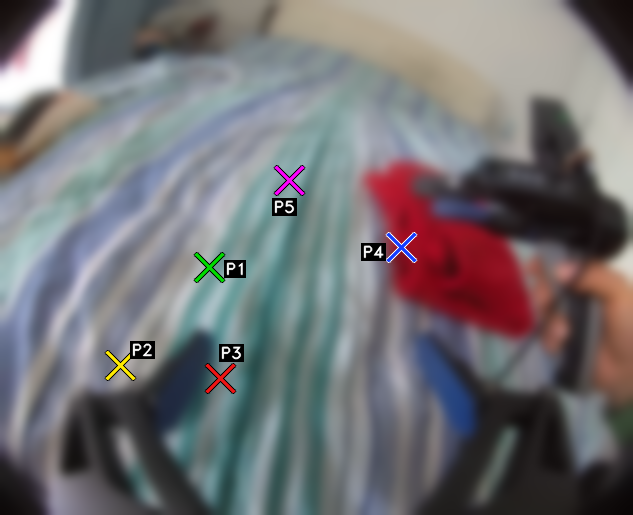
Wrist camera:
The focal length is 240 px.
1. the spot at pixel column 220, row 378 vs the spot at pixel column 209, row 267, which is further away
The spot at pixel column 209, row 267 sits farther back.
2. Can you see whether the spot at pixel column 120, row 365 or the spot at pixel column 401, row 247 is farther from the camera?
The spot at pixel column 401, row 247 is further away.
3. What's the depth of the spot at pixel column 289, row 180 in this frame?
About 23.0 centimeters.
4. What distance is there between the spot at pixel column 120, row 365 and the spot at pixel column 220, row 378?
My estimate is 5.7 centimeters.
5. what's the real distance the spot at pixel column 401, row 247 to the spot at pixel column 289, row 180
Just about 12.4 centimeters.
